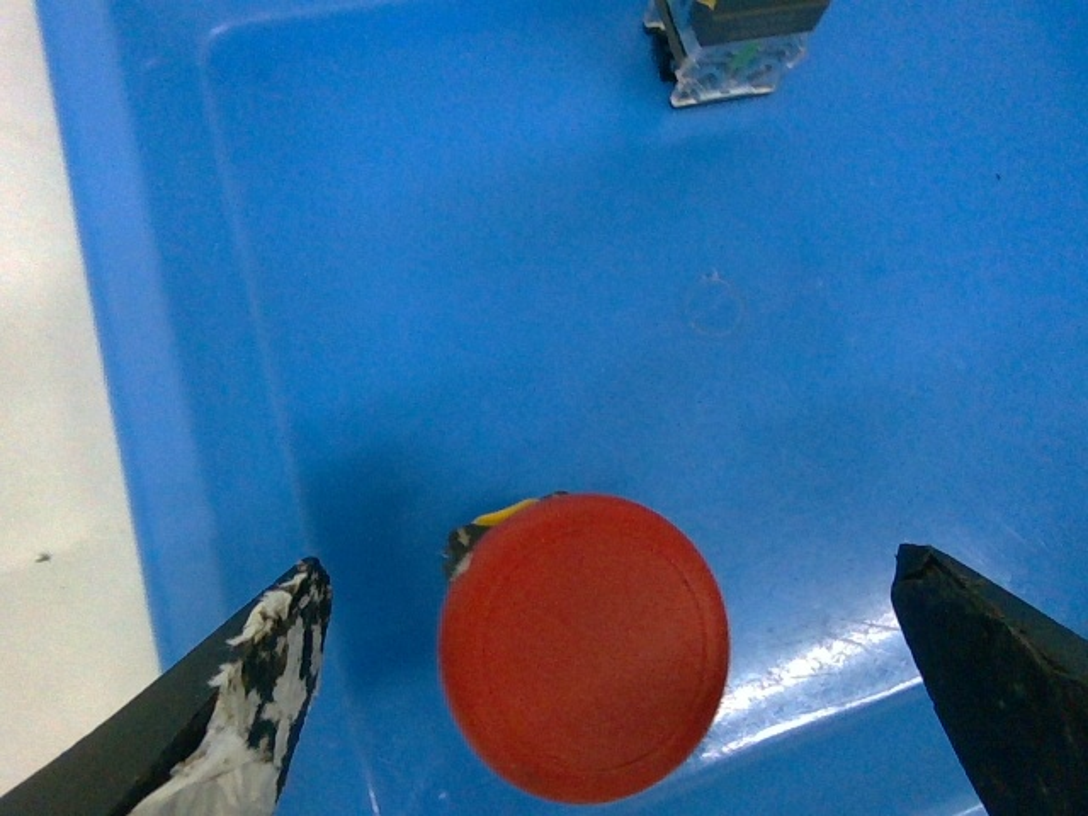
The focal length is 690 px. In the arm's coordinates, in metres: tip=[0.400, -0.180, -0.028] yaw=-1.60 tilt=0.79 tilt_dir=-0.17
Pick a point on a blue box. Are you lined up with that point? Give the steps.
Blue box: at (255, 255)
Spot straight below the gripper: (618, 580)
Offset right in the image ≈ -0.072 m
Offset up in the image ≈ 0.079 m
Image right, in the arm's axes = (cos(yaw), sin(yaw)) = (cos(-1.60), sin(-1.60)) = (-0.029, -1.000)
Image up, in the arm's axes = (-sin(yaw), cos(yaw)) = (1.000, -0.029)
Move = offset right × image right + offset up × image up = -0.072 × (-0.029, -1.000) + 0.079 × (1.000, -0.029) = (0.081, 0.070) m
Goal = tip + move = (0.400, -0.180) + (0.081, 0.070) = (0.481, -0.110) m
Length of the move = √(0.081² + 0.070²) = 0.107 m
Lined up (within 0.02 m)? 0.107 ≥ 0.02, so no
